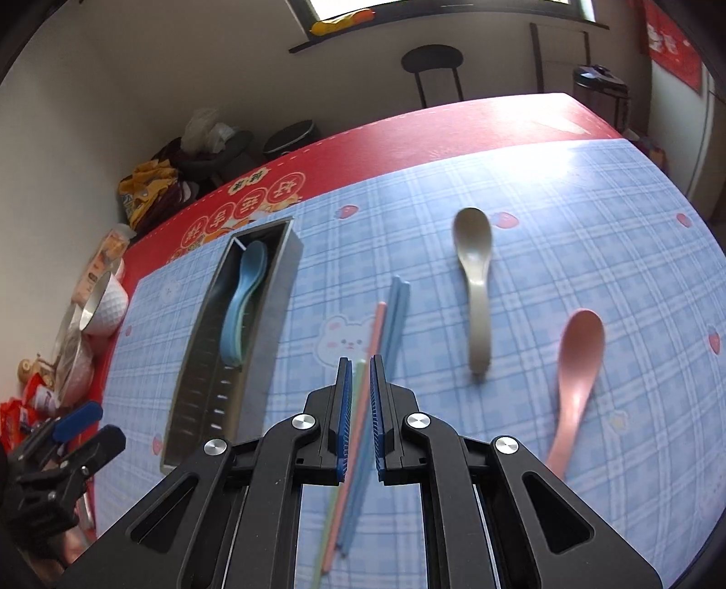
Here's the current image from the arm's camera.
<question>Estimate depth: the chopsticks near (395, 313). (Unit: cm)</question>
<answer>Around 22.9 cm.</answer>
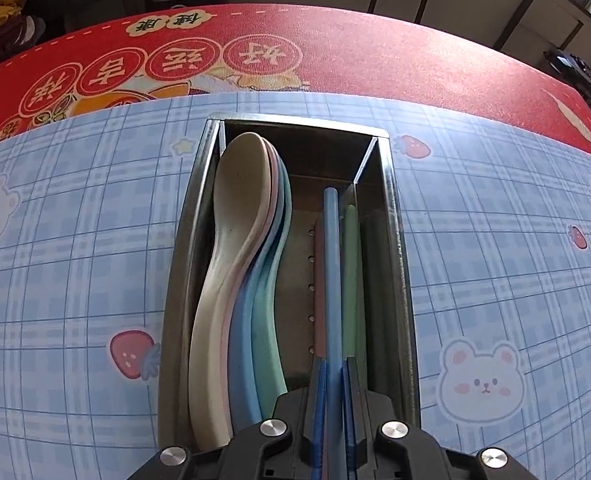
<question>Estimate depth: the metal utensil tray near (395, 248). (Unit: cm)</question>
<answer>Around 13.5 cm.</answer>
